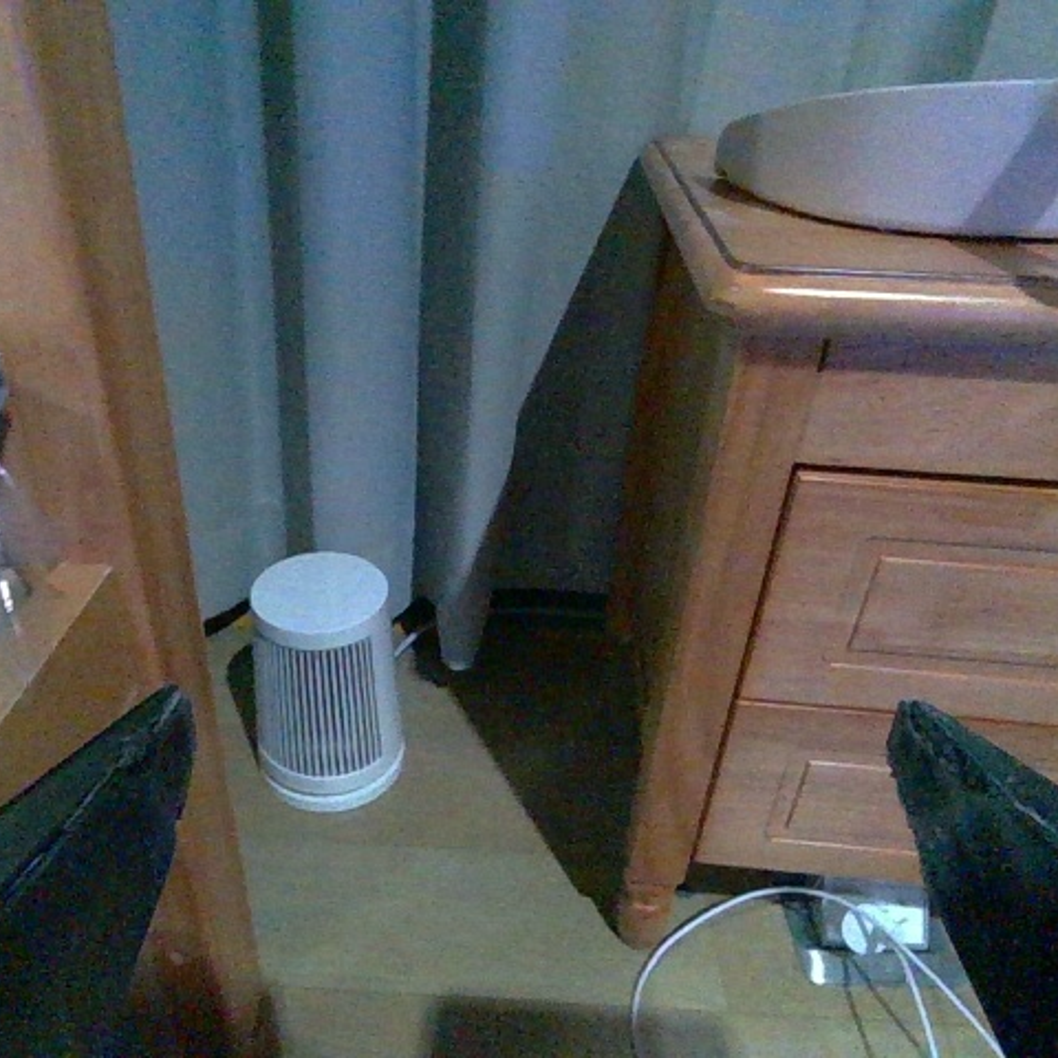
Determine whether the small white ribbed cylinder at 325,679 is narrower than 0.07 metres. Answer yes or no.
No
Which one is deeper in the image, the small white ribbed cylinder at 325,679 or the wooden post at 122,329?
small white ribbed cylinder
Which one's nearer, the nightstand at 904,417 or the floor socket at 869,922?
nightstand
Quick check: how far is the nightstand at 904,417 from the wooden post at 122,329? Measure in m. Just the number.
0.333
